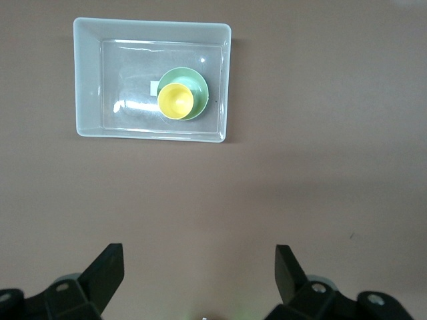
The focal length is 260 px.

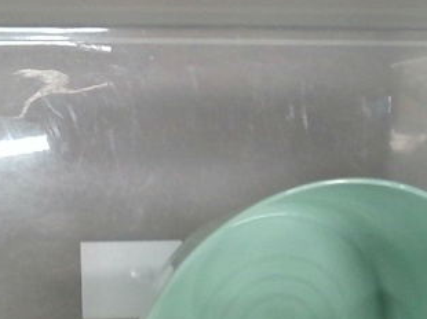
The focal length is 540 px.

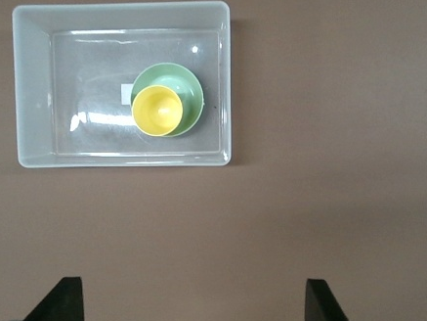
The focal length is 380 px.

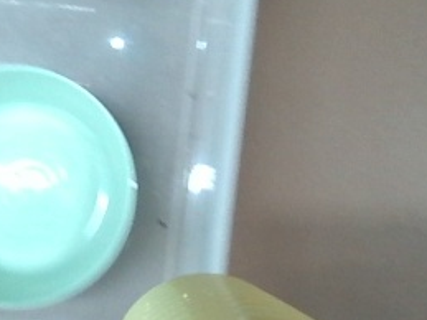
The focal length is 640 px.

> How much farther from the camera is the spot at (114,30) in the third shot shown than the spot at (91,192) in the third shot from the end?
421 millimeters
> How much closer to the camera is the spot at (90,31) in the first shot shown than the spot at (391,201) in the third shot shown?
98 millimeters
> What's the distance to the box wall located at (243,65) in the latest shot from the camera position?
271 millimeters
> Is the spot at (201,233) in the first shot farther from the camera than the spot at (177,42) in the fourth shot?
Yes
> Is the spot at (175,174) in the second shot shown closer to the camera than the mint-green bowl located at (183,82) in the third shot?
Yes
